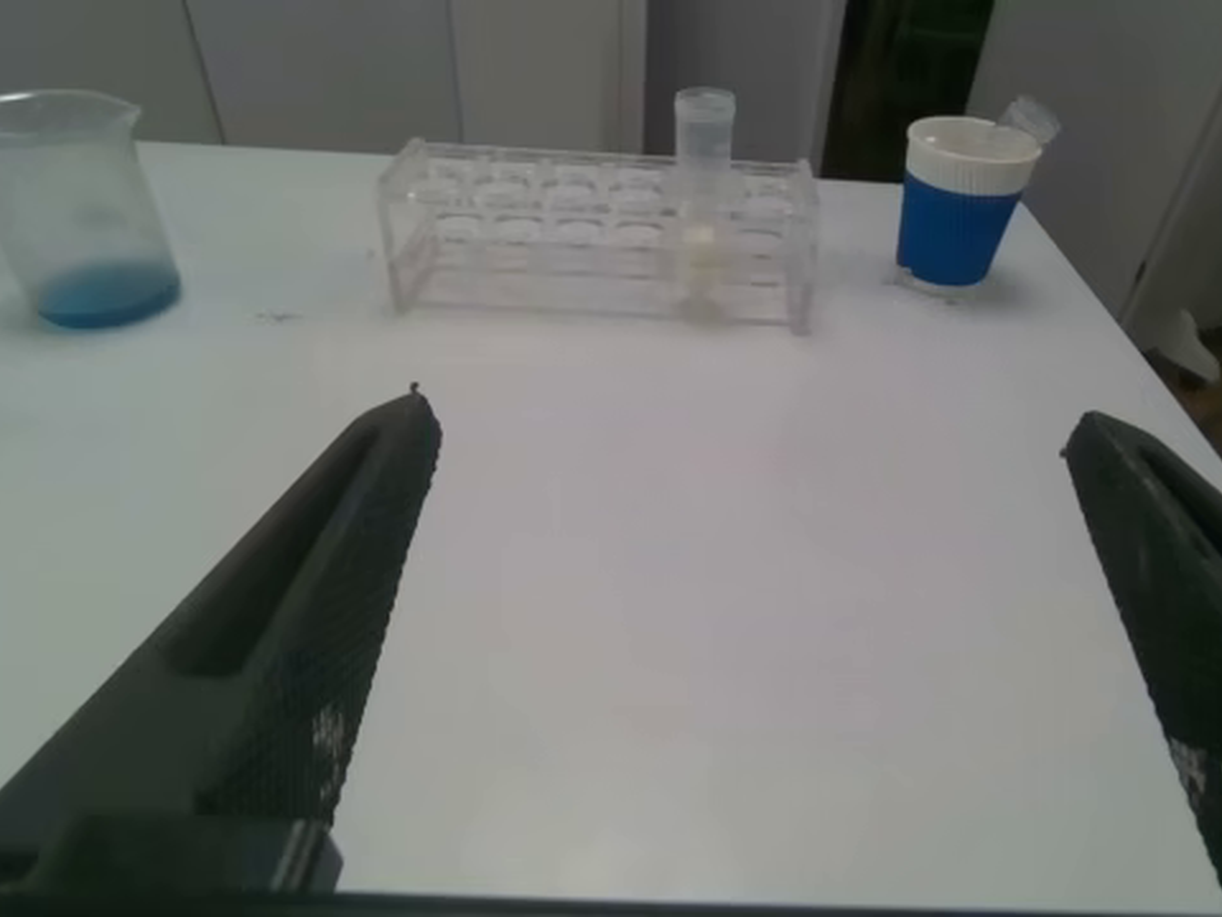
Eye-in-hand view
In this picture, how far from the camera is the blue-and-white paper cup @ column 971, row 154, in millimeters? Estimated at 502 mm.
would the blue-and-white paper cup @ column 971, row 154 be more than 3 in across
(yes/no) no
